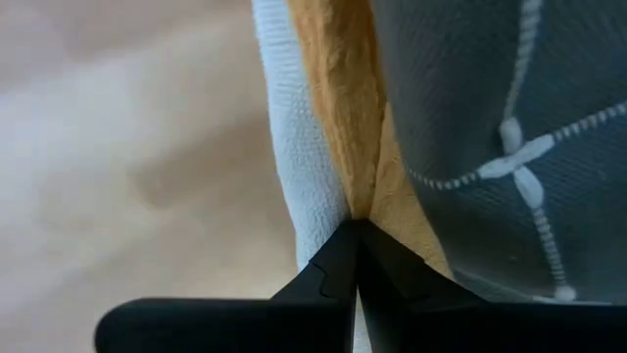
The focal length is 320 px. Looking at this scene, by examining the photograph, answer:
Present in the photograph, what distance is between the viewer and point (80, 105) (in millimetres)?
81

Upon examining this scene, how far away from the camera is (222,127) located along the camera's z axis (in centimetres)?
9.3

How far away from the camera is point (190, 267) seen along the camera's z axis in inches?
4.00

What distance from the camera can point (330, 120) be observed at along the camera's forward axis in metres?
0.097

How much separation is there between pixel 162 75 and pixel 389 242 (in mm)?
75

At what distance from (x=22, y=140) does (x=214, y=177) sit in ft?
0.155

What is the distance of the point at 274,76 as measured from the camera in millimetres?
93

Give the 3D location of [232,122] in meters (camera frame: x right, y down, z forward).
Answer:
(-0.025, -0.017, 0.093)

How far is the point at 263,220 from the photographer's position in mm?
105

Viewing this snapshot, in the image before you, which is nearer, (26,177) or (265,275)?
(26,177)

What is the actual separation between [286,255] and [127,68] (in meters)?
0.073

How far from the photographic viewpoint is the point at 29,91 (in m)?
0.077

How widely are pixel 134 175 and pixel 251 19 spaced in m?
0.054

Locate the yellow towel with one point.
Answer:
(342, 108)

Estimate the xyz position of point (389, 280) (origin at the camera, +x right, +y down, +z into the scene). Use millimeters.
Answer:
(15, 20, 64)

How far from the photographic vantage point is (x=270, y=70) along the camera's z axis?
93mm

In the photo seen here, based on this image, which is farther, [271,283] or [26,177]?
[271,283]

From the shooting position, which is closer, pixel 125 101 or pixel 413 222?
pixel 125 101
